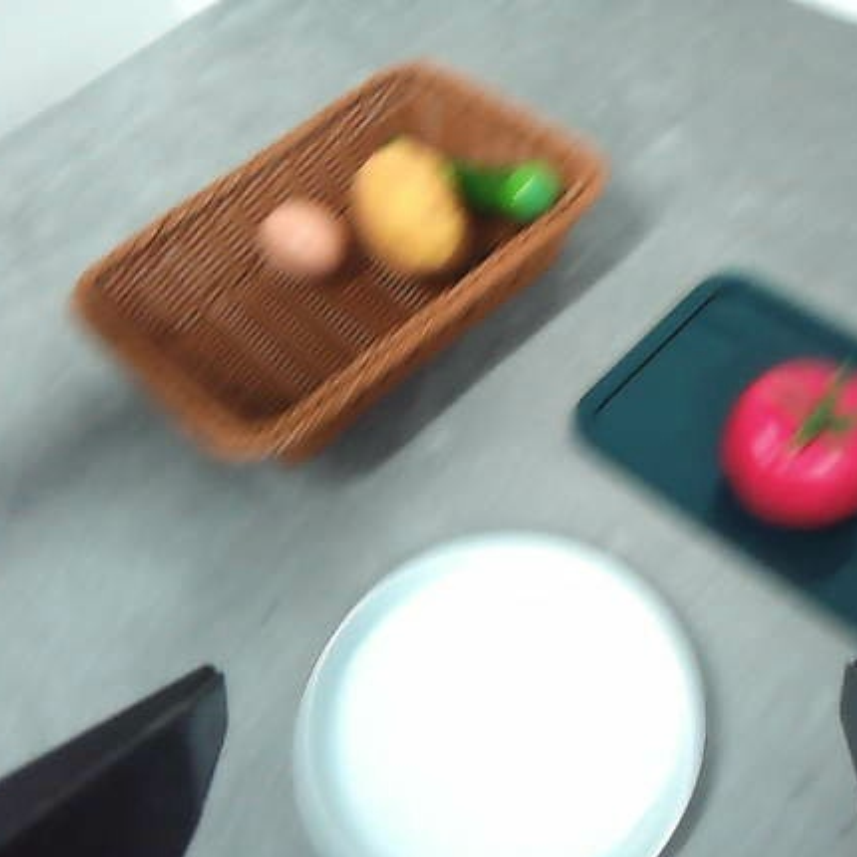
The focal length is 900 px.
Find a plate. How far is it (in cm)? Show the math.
Position in the image: (501, 732)
Edge pixels: (338, 632), (661, 848)
Size in pixels = √((661 - 338)² + (848 - 632)²) = 389 px
Physical size ≈ 18.3 cm
Depth = focal length × physical size / size in pixels = 900 × 18.3 / 389 = 42.3 cm
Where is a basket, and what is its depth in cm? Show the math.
Position in the image: (262, 359)
Edge pixels: (155, 397), (521, 108)
Size in pixels = √((521 - 155)² + (397 - 108)²) = 466 px
Physical size ≈ 28.3 cm
Depth = focal length × physical size / size in pixels = 900 × 28.3 / 466 = 54.7 cm
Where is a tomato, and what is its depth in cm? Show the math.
Position in the image: (810, 443)
Edge pixels: (773, 368), (848, 517)
Size in pixels = √((848 - 773)² + (517 - 368)²) = 167 px
Physical size ≈ 8.2 cm
Depth = focal length × physical size / size in pixels = 900 × 8.2 / 167 = 44.2 cm
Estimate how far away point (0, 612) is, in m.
0.492
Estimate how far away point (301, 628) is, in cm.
47.0
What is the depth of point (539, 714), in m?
0.431
